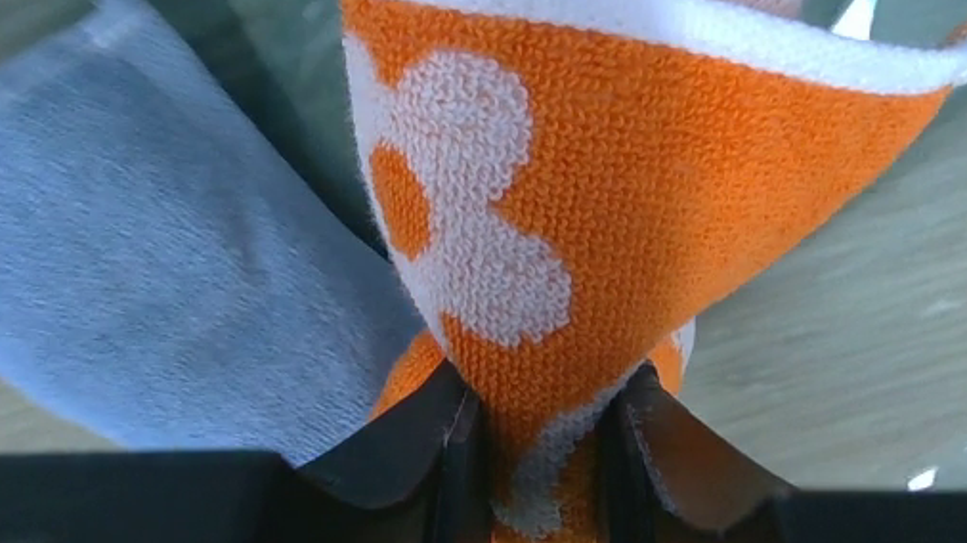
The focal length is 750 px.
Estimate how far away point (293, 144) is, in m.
0.22
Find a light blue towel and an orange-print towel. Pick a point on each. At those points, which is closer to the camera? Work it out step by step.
Light blue towel: pixel (146, 272), depth ~ 18.5 cm
Orange-print towel: pixel (604, 125), depth ~ 8.4 cm
Depths: 8.4 < 18.5
Answer: orange-print towel
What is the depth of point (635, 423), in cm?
9.3
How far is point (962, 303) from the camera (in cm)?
22.7
